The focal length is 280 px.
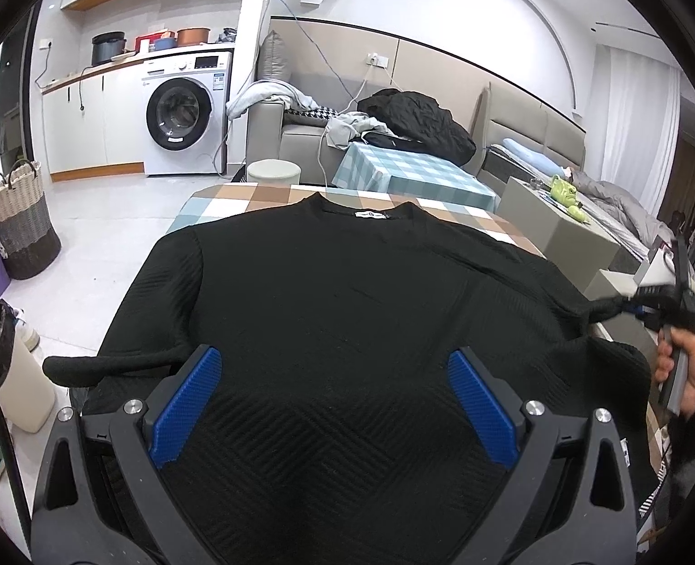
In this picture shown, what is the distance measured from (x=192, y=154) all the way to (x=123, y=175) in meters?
0.729

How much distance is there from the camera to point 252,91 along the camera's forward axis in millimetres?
1257

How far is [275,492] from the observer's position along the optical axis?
0.136 meters

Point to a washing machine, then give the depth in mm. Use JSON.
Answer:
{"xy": [187, 118], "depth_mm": 1432}

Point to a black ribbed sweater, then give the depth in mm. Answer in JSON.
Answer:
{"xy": [342, 300], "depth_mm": 287}

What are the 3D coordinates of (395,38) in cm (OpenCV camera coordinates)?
(49.5, -223.5, 182.6)

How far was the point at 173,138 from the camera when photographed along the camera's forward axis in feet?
4.741

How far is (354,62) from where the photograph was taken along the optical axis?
6.366ft

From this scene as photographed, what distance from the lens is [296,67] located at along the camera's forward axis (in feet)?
6.029

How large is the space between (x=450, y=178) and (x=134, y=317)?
1375 millimetres

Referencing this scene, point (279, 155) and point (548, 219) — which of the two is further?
point (279, 155)

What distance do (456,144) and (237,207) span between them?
5.446 feet

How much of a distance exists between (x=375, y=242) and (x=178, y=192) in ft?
5.452

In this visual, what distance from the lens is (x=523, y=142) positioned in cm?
255.0

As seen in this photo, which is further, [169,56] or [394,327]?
[169,56]

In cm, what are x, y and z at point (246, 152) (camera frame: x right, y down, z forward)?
(-61.9, -80.2, 151.8)

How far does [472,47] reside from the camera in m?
1.900

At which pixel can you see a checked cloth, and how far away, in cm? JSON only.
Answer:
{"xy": [269, 200], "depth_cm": 46.9}

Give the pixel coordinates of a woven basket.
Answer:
(21, 218)

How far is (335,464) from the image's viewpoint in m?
0.159

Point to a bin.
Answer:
(10,364)

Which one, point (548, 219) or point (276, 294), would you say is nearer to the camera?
point (276, 294)
